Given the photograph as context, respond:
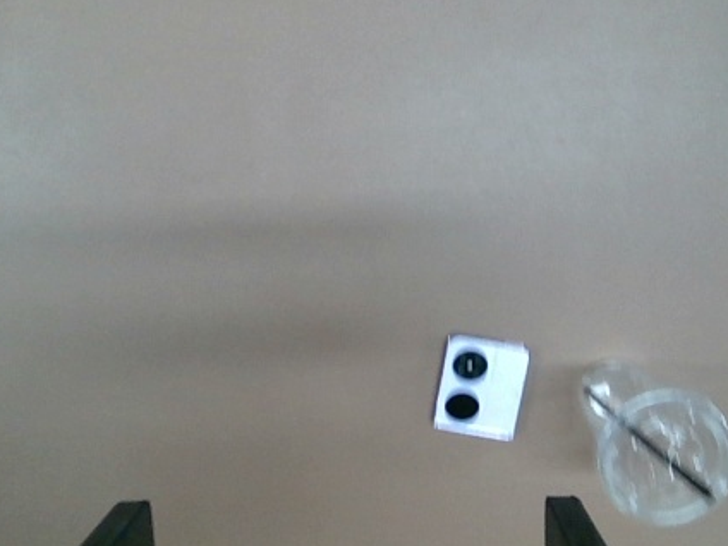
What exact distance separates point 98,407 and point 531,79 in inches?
19.80

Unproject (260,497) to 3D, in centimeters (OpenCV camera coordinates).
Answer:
(-10.0, 21.6, 64.7)

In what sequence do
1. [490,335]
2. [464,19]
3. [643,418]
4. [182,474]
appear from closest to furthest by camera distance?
[643,418] → [464,19] → [490,335] → [182,474]

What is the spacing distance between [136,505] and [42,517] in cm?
60.9

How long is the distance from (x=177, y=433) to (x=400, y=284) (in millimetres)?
259

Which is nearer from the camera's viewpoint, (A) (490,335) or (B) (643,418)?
(B) (643,418)

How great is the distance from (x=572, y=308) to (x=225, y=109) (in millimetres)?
358

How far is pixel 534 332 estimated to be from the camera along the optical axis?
59.9 centimetres

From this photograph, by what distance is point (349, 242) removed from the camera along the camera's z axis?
1.974 ft

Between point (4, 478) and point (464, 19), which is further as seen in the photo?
point (4, 478)

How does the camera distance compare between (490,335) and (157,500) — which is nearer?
(490,335)

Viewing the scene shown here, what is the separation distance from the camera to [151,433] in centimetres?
64.7

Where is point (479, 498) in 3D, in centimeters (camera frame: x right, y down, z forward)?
(11.0, 21.4, 62.7)

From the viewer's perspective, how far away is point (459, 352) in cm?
59.7

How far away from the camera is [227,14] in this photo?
1.904ft

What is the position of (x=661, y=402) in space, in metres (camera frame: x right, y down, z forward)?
(0.222, 0.096, 0.484)

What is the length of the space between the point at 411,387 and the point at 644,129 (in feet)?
1.01

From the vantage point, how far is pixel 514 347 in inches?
23.42

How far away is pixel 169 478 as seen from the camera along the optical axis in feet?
2.14

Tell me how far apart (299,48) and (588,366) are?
1.258 feet

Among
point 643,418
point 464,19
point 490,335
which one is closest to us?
point 643,418

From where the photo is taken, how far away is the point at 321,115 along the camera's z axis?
23.09 inches

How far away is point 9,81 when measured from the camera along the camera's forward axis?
608mm
